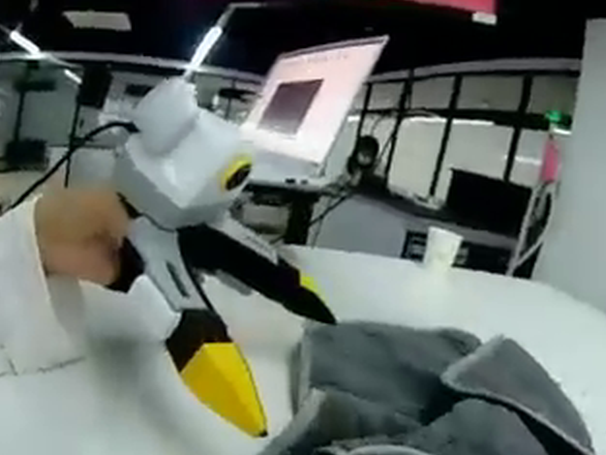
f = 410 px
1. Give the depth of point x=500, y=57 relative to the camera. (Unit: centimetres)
374.5 centimetres
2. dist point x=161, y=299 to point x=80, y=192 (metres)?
0.110 metres
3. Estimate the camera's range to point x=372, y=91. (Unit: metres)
5.984 metres
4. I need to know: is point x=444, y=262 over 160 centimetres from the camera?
nope
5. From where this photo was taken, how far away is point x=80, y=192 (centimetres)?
24.6 centimetres
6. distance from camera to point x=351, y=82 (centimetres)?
59.5 centimetres
